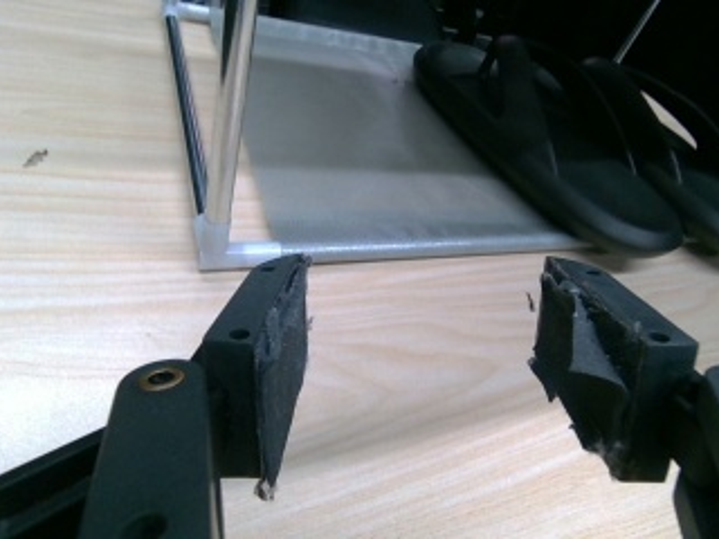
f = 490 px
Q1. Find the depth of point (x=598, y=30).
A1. 52.5 inches

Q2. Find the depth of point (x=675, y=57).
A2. 45.0 inches

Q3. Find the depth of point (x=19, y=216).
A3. 8.3 inches

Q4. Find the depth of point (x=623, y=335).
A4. 3.0 inches

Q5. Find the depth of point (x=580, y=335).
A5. 3.3 inches

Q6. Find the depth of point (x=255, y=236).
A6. 9.2 inches

